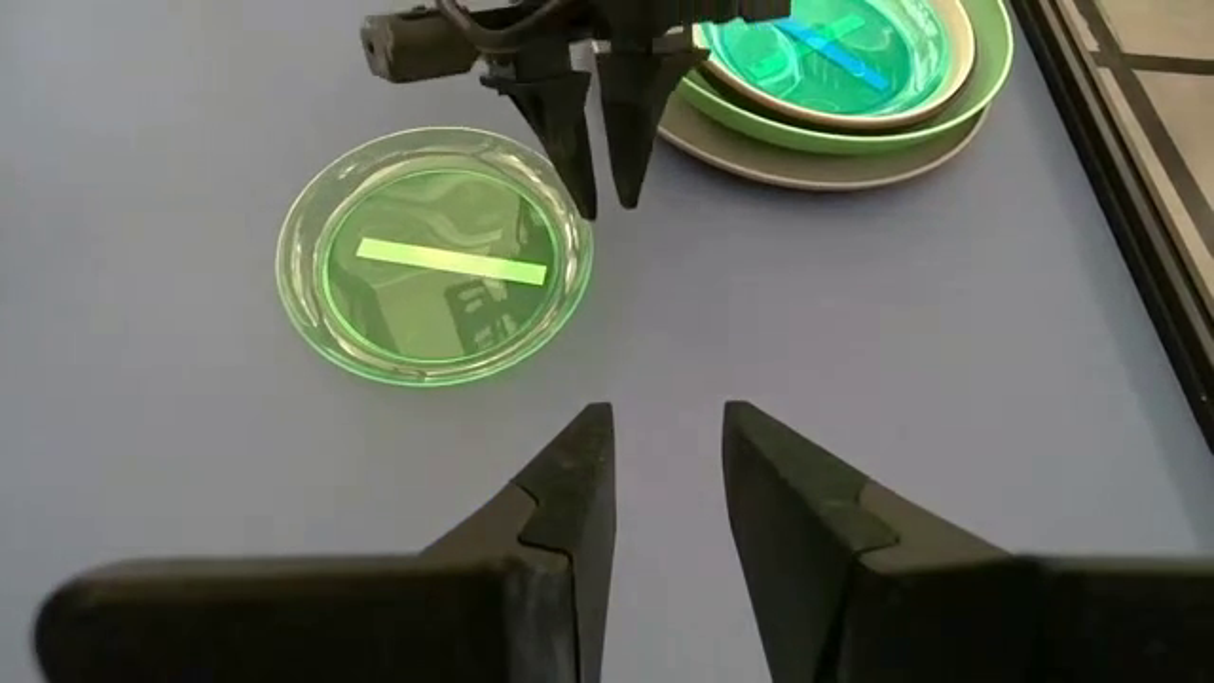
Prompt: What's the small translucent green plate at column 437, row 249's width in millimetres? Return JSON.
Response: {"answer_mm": 160}

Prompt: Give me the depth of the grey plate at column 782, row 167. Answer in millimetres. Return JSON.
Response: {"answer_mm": 350}

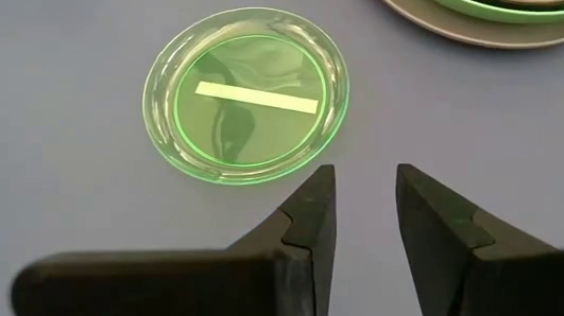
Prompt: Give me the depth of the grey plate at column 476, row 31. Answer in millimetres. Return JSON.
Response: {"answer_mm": 286}

